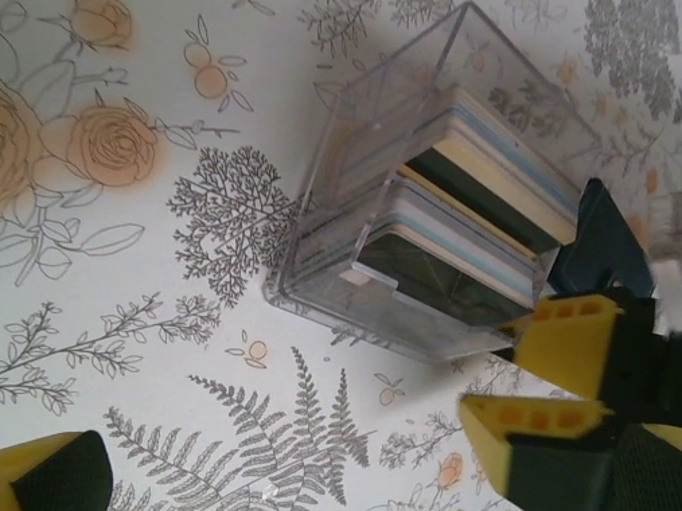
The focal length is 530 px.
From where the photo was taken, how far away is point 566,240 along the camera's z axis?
209 mm

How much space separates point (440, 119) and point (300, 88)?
6.8 centimetres

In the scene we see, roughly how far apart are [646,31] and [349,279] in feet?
1.177

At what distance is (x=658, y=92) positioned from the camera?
410 mm

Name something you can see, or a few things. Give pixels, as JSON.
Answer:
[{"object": "clear plastic card holder", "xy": [361, 166]}]

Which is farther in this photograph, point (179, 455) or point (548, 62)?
point (548, 62)

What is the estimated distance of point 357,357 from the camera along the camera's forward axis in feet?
0.771

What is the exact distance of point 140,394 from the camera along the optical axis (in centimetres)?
18.0

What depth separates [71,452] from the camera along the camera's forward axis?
0.084 m

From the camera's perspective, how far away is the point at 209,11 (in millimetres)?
191

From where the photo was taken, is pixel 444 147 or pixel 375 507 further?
pixel 375 507

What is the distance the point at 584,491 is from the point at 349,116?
17.4cm

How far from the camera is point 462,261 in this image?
18.9 cm

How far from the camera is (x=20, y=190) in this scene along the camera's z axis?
158mm

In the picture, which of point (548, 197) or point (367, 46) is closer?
point (548, 197)

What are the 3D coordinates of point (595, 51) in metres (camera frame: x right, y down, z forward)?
(0.173, -0.139, 0.351)

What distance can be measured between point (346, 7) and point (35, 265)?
0.161 metres

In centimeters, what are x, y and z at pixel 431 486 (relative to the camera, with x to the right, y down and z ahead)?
(4.6, 11.8, 26.5)
